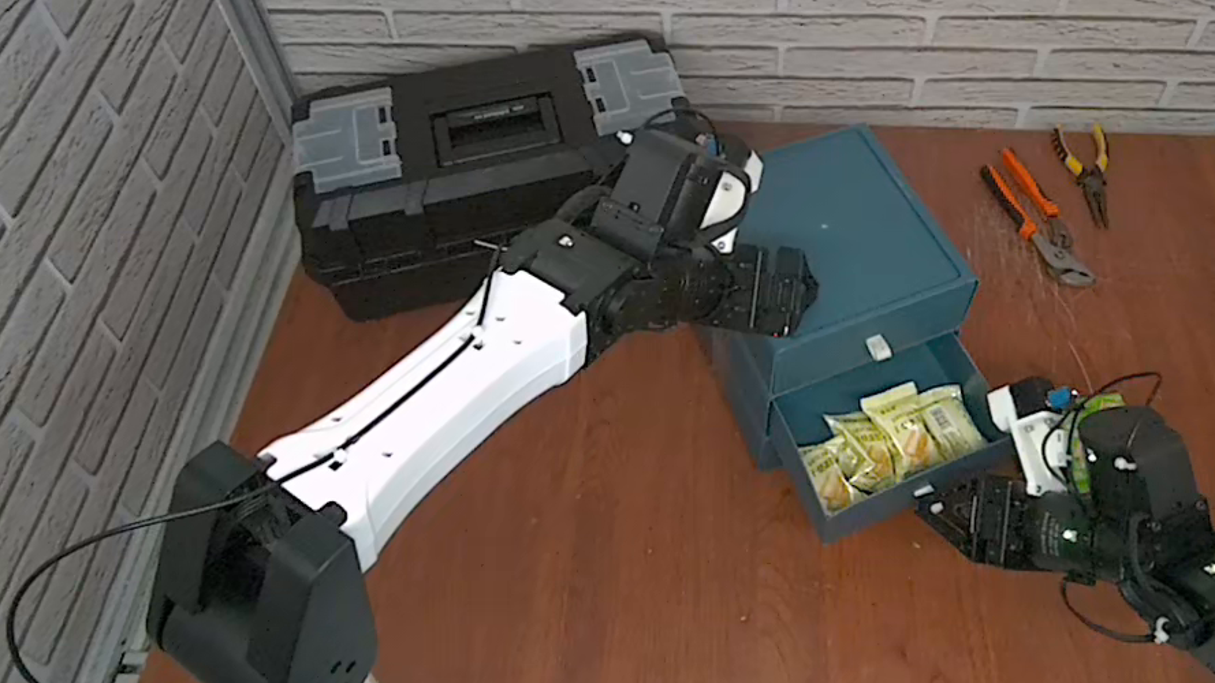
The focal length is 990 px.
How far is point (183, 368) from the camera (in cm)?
102.8
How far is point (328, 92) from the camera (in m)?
1.031
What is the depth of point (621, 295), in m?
0.588
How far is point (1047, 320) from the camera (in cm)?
106.2
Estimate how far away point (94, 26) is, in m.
0.864
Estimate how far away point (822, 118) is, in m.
1.268
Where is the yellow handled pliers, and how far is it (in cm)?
(1095, 178), 118.5 cm
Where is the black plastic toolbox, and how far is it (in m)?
(405, 191), 0.938 m
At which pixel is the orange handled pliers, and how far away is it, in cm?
(1039, 219), 114.5 cm
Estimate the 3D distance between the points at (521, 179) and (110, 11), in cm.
39.1
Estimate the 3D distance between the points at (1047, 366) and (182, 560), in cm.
81.5
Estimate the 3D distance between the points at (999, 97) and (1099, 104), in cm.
12.9
